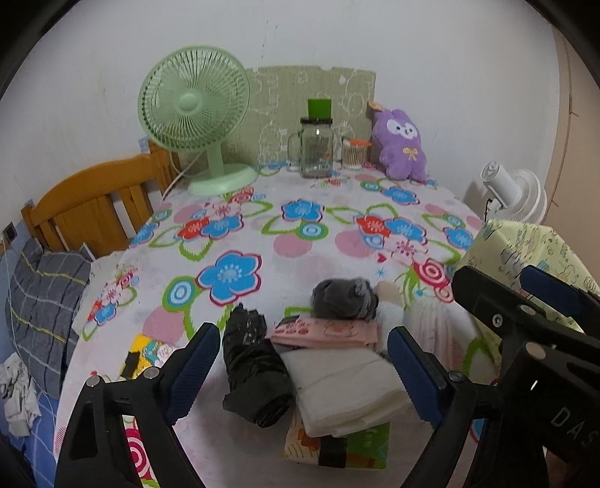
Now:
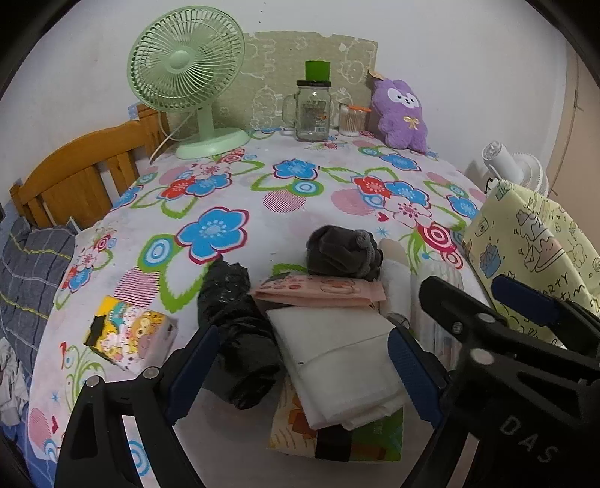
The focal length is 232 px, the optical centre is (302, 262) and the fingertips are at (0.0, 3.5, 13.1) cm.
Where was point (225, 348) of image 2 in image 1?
[249, 381]
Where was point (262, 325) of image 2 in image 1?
[277, 363]
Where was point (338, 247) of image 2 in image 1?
[339, 296]
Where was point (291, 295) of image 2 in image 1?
[301, 339]
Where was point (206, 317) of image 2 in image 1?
[231, 356]
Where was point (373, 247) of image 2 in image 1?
[369, 294]
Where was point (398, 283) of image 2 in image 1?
[391, 323]
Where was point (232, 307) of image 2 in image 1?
[253, 348]
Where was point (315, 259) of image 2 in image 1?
[320, 306]
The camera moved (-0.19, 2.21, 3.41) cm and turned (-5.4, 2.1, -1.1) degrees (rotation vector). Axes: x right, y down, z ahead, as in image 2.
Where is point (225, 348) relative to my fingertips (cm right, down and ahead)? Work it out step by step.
Same point in image 1: (249, 381)
Lens distortion: significant, but it mostly cancels in the depth
Corrected for the turn = (249, 381) rotated by (5.4, -2.1, 1.1) degrees = (240, 354)
Disparity in x = 240 − 225 = 15 px
Pixels from centre = 240 − 302 = -62 px
Depth = (focal length × move right − pixels from centre × move ahead) ÷ disparity = (232 × (-0.19) − (-62) × 3.41) ÷ 15 = (-44.08 − (-211.42)) ÷ 15 = 167.34 ÷ 15 = 11.2 cm
Right of the camera ≈ -4.1 cm
Down from the camera ≈ 4.5 cm
Offset = (right, down, depth) − fingertips = (-4.1, 4.5, 11.2) − (0.0, 3.5, 13.1) = (-4.1, 1.0, -1.9) cm
Between the fingers? maybe
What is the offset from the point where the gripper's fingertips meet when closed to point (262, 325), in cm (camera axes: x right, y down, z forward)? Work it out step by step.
Same point in image 1: (277, 363)
Lens distortion: too large to triangulate
Depth ≈ 13.0 cm
Right of the camera ≈ -2.3 cm
Down from the camera ≈ 3.7 cm
Offset = (right, down, depth) − fingertips = (-2.3, 3.7, 13.0) − (0.0, 3.5, 13.1) = (-2.3, 0.2, -0.1) cm
Between the fingers? maybe
